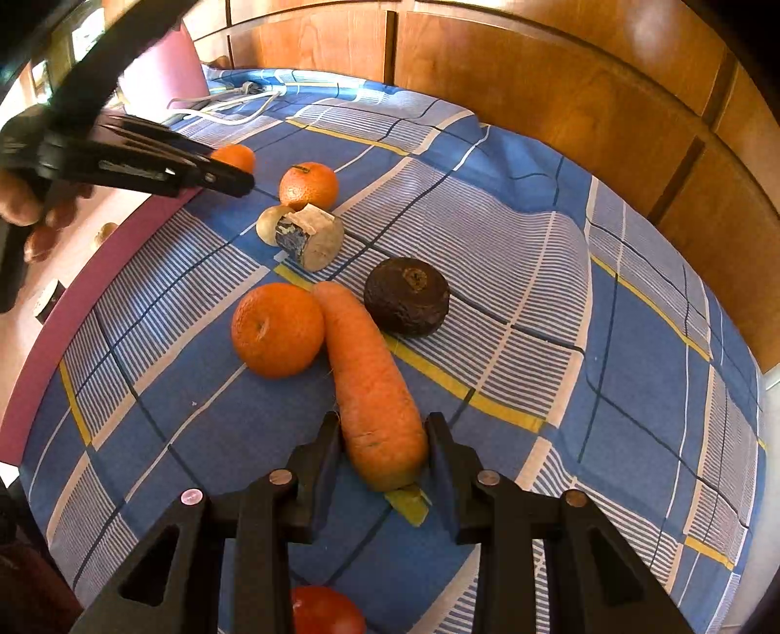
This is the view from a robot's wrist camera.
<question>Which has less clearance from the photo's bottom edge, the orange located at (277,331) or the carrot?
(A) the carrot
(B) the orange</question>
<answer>A</answer>
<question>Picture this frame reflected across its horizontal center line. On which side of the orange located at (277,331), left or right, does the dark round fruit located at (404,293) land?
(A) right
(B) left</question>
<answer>A</answer>
